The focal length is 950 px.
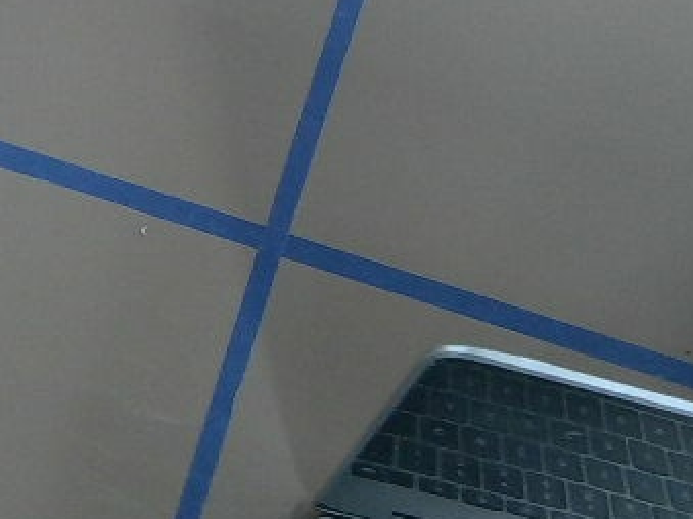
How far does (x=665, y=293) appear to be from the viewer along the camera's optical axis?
401 millimetres

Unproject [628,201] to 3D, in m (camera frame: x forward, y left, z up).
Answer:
(0.397, -0.117, 0.024)

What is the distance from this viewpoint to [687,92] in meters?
0.396

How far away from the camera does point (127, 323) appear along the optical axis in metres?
0.389

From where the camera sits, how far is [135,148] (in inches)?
15.14

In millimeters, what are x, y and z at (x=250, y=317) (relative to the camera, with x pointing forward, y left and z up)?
(392, 40, -24)

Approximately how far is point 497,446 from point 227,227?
167 mm

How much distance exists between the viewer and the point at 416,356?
1.303 feet

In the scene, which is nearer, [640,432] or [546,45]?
[640,432]

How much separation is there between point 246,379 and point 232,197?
7.5 centimetres

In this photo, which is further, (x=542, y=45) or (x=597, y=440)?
(x=542, y=45)

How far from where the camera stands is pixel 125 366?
390 millimetres

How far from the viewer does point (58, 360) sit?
0.389m

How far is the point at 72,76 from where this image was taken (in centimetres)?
38.1

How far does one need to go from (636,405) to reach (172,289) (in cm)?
22.6

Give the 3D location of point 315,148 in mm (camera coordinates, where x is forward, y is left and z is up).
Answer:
(389, 13, 46)

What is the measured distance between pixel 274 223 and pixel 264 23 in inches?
3.26

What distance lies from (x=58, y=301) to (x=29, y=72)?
0.095 metres

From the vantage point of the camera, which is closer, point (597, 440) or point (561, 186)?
point (597, 440)

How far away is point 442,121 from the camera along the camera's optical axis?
1.282 ft

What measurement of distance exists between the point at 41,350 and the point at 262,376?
91 millimetres
